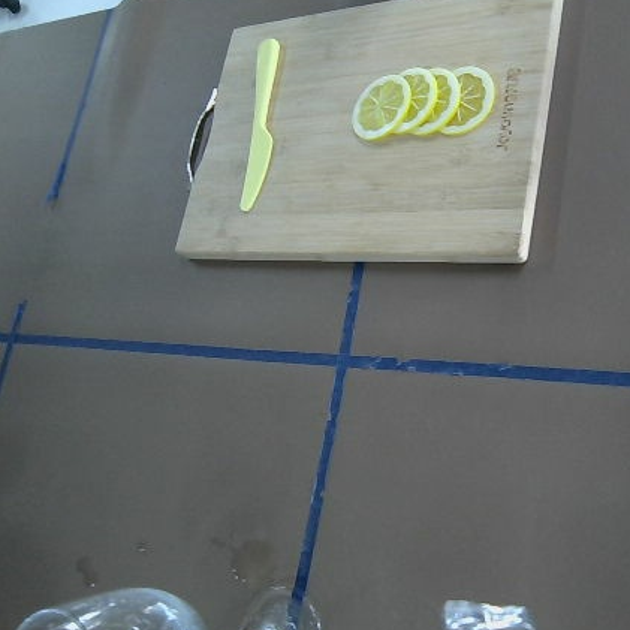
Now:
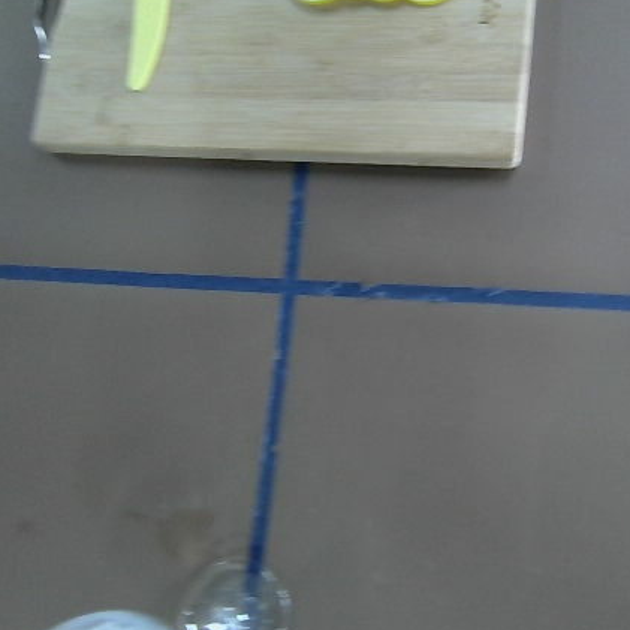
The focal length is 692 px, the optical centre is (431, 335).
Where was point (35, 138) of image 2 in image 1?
[177, 248]
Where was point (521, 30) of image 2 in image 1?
[530, 149]
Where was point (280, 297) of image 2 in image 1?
[335, 369]
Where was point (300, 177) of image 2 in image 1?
[357, 273]
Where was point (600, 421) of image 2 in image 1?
[588, 485]
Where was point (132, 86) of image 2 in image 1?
[243, 208]
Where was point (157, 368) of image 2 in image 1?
[243, 425]
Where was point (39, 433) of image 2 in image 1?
[159, 472]
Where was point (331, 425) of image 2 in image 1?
[365, 477]
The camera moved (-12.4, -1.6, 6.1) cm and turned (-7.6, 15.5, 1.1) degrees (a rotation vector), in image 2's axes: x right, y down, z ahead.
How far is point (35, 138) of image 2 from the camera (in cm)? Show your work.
In image 1: (177, 248)
Lens distortion: small
With the camera's turn undone = (177, 248) rotated by (7.6, -15.5, -1.1) degrees = (-80, 138)
Disparity in x = -80 - 35 = -115 px
Pixels from centre = -80 - 431 = -511 px
Depth = (focal length * move right - pixels from centre * move ahead) / disparity = (692 * (-12.4) - (-511) * 6.1) / (-115) = (-8580.8 - (-3117.1)) / (-115) = -5463.7 / (-115) = 47.5 cm
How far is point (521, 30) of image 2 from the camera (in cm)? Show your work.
In image 1: (530, 149)
Lens distortion: small
With the camera's turn undone = (530, 149) rotated by (7.6, -15.5, -1.1) degrees = (337, 46)
Disparity in x = 337 - 521 = -184 px
Pixels from centre = 337 - 431 = -94 px
Depth = (focal length * move right - pixels from centre * move ahead) / disparity = (692 * (-12.4) - (-94) * 6.1) / (-184) = (-8580.8 - (-573.4)) / (-184) = -8007.4 / (-184) = 43.5 cm
